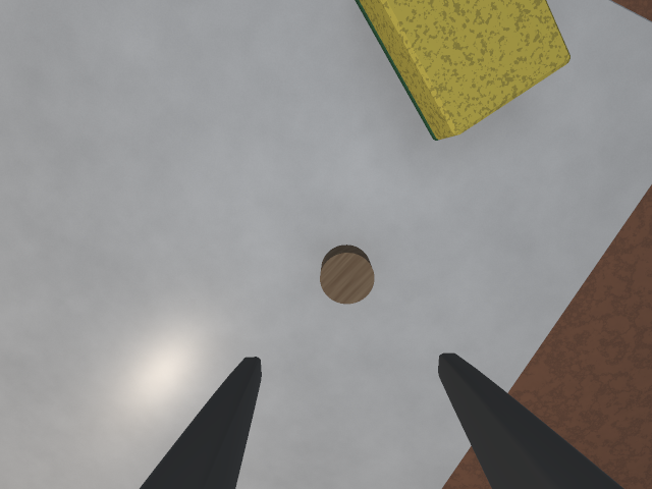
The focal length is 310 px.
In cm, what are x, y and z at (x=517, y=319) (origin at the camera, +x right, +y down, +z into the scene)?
(14.6, 5.7, 23.3)

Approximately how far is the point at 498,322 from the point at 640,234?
4.101ft

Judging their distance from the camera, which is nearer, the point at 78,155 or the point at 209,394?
the point at 78,155

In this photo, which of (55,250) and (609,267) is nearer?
(55,250)

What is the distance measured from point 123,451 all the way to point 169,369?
4.00 inches

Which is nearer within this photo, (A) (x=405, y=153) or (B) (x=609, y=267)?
(A) (x=405, y=153)

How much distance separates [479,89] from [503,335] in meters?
0.18

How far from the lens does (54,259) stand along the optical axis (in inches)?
9.11

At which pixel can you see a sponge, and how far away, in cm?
(466,54), 15.6 cm

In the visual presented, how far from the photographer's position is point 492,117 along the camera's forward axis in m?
0.20

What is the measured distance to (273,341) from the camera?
0.24m

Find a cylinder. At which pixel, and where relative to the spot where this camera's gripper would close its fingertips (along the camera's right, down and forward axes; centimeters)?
[346, 274], offset (0.5, -2.8, 8.5)

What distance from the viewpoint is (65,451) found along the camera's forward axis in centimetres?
27.7

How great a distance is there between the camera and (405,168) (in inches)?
8.20

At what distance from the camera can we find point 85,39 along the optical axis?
0.19m

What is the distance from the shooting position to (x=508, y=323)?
0.769ft

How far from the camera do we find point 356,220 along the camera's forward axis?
21.8 centimetres

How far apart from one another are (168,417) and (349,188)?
248mm

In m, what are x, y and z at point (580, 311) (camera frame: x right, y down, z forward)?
(0.934, 0.245, 1.121)
